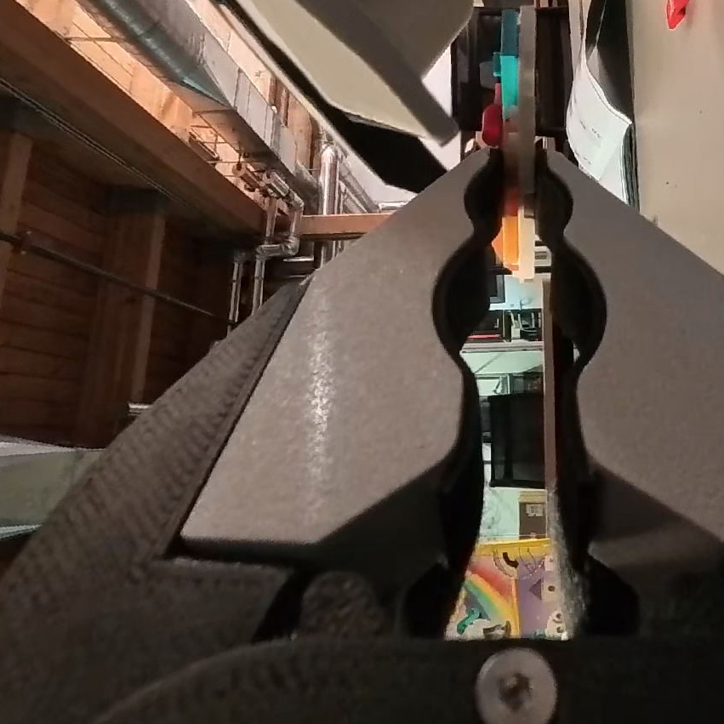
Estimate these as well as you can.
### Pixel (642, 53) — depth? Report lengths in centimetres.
Pixel (642, 53) sits about 28.2 centimetres away.

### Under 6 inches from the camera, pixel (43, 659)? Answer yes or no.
yes

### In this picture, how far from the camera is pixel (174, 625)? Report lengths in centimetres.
Around 6.9 centimetres.

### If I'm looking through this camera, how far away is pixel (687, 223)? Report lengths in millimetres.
It's roughly 221 millimetres from the lens.

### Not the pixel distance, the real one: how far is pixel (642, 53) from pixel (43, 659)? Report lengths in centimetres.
About 31.3 centimetres apart.

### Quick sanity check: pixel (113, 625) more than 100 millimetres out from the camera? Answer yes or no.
no

